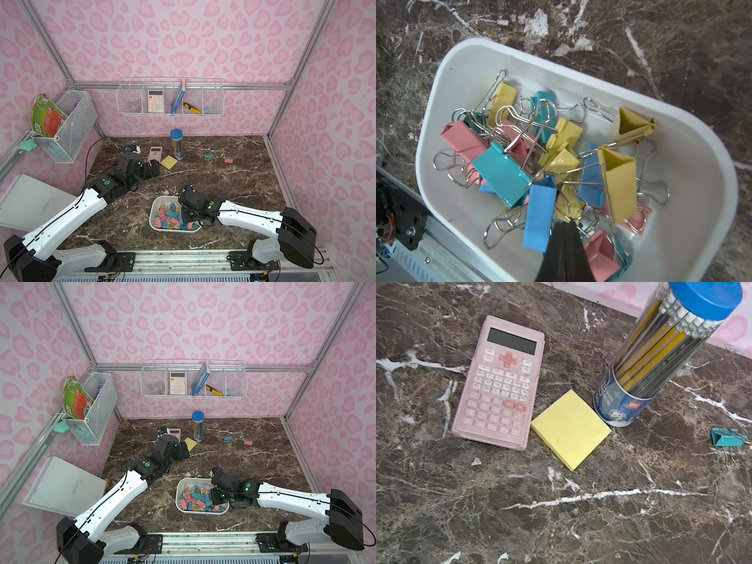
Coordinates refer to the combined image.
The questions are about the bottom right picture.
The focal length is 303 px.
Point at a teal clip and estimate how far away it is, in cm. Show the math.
Location: (727, 437)
Endpoints: (711, 437), (747, 437)
Span in pixels = 747 - 711 = 36 px
Physical span ≈ 5.4 cm
Distance = focal length × physical span / span in pixels = 303 × 5.4 / 36 = 45.5 cm
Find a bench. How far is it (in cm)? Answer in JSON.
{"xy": [500, 555], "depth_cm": 31.2}
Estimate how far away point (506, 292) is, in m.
0.437
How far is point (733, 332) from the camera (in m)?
0.585
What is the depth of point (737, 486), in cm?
45.4
